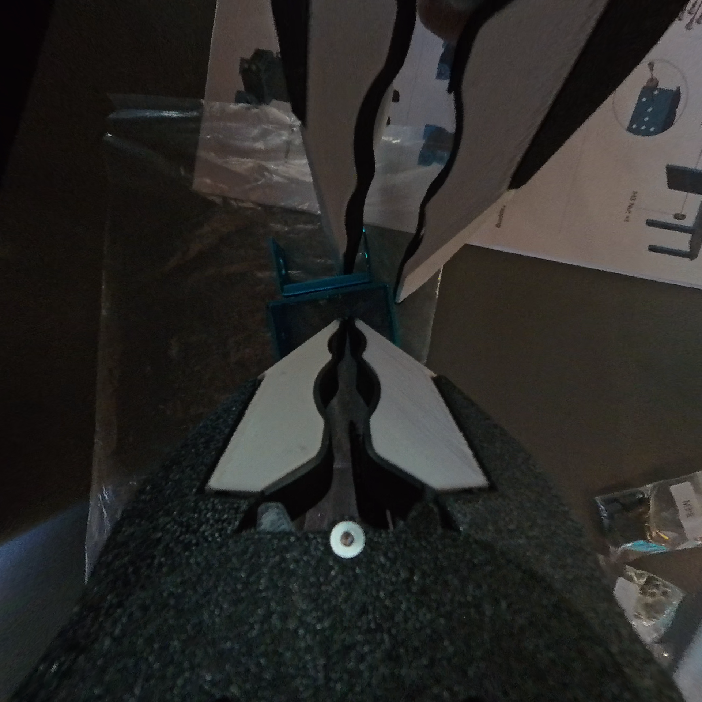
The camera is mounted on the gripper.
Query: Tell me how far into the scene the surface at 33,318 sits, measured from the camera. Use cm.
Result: 16.2 cm
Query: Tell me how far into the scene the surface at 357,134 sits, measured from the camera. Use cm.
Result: 9.4 cm
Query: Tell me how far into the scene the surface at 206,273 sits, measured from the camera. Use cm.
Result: 15.6 cm
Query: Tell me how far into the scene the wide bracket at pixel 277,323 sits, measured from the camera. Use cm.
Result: 13.9 cm
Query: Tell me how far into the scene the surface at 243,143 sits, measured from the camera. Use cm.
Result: 14.9 cm
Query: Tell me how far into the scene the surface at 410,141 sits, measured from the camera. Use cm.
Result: 14.5 cm
